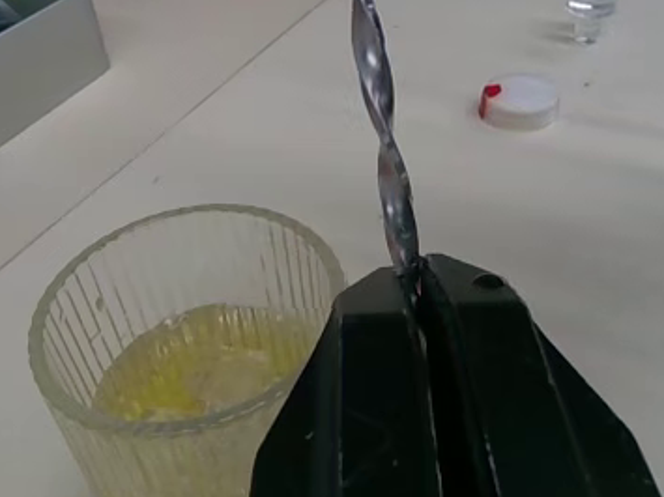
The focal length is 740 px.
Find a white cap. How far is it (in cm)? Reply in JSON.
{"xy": [515, 101], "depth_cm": 36.5}
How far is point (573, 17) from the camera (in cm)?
42.6
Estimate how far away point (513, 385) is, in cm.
6.6
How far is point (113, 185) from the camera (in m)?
0.360
